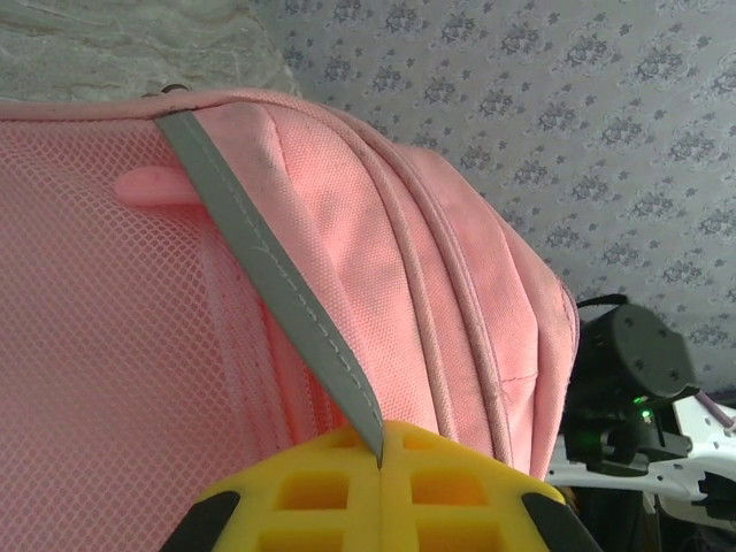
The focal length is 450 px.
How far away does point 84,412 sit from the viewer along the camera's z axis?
103 millimetres

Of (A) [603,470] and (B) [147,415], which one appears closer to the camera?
(B) [147,415]

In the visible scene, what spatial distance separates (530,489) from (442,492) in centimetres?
1.5

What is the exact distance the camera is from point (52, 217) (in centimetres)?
10.9

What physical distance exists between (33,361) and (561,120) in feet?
2.201

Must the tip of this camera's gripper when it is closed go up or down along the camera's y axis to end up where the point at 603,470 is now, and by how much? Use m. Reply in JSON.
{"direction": "down", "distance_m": 0.102}

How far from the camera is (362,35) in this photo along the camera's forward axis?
26.92 inches

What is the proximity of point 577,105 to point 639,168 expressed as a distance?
0.123 metres

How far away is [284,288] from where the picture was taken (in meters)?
0.085

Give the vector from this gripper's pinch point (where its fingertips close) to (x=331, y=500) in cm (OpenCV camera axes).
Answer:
(-0.8, 0.1, -2.2)

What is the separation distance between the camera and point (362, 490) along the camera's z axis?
6.4 centimetres

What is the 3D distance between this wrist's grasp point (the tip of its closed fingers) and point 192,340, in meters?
0.050

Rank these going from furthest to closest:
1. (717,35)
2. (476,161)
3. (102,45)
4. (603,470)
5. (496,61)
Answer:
1. (476,161)
2. (496,61)
3. (717,35)
4. (102,45)
5. (603,470)

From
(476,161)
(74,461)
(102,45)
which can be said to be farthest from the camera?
(476,161)

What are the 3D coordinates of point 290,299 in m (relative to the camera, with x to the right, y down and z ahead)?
(-0.015, 0.004, 0.084)

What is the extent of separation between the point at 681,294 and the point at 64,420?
2.584 feet

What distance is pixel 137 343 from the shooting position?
106 mm

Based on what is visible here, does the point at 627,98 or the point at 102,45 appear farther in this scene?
the point at 627,98

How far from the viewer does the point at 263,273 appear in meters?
0.085

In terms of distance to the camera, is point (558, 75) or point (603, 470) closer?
point (603, 470)

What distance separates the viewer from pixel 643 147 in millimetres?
603

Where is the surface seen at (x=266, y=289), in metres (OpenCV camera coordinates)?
(-0.020, 0.002, 0.084)

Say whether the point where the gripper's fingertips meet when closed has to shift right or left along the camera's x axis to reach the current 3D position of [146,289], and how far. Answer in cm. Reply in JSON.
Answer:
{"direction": "left", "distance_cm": 5.6}

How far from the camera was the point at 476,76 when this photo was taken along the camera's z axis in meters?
0.646

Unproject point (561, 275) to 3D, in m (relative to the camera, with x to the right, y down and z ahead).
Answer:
(0.309, -0.002, 0.739)

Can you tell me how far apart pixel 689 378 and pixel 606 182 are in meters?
0.457

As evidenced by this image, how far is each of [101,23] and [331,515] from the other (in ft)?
1.863
